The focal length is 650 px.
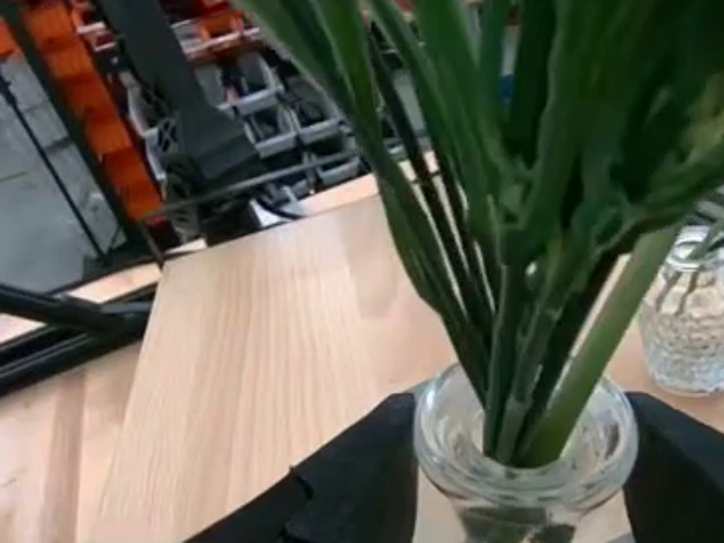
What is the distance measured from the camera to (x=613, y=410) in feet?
0.307

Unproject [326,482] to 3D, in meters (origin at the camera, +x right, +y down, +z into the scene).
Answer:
(-0.004, 0.024, 0.072)

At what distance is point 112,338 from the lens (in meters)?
0.567

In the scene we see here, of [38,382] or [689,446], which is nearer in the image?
[689,446]

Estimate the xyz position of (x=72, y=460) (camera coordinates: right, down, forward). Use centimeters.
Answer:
(-19.5, 13.0, 46.3)

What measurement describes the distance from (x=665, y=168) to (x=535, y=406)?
1.47 inches

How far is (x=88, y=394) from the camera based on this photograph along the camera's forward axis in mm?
520

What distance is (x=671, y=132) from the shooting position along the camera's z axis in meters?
0.063

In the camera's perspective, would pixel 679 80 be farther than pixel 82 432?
No

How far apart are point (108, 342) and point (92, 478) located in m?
0.148

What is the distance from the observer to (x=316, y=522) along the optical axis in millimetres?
63

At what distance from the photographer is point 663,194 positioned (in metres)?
0.066

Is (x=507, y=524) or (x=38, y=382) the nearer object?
(x=507, y=524)

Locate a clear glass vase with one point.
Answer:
[521, 476]

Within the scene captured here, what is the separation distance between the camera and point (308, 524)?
0.205 feet

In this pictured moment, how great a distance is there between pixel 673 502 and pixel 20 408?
0.547 meters

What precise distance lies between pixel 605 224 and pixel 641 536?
49 millimetres

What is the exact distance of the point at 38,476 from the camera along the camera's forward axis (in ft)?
1.511
